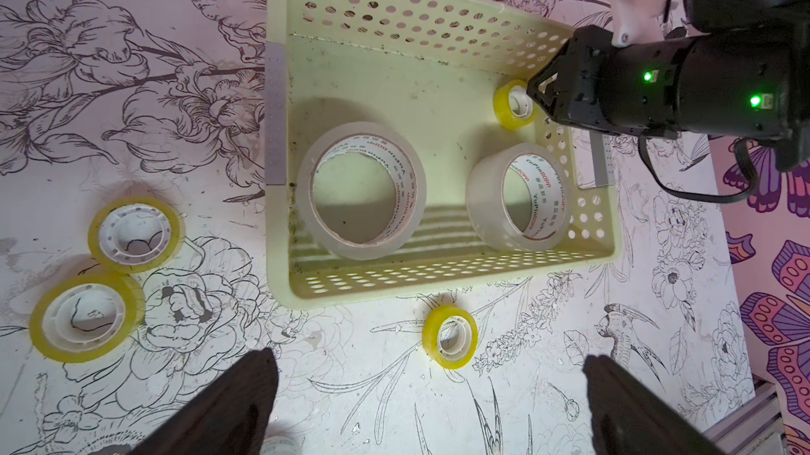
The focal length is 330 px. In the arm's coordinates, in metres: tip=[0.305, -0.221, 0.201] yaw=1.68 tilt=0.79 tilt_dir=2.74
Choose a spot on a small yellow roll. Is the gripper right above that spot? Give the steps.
Small yellow roll: at (514, 104)
Spot straight below the gripper: (322, 298)
Offset right in the image ~ 0.193 m
Offset up in the image ~ 0.187 m
Image right, in the arm's axes = (cos(yaw), sin(yaw)) = (cos(1.68), sin(1.68)) = (-0.109, 0.994)
Image up, in the arm's axes = (-sin(yaw), cos(yaw)) = (-0.994, -0.109)
Move = offset right * image right + offset up * image up = 0.193 * (-0.109, 0.994) + 0.187 * (-0.994, -0.109) = (-0.207, 0.171) m
Goal = tip + move = (0.305, -0.221) + (-0.207, 0.171) = (0.098, -0.050) m
Distance to move = sqrt((-0.207)**2 + 0.171**2) = 0.268 m
Lined up (within 0.02 m)? 0.268 >= 0.02, so no
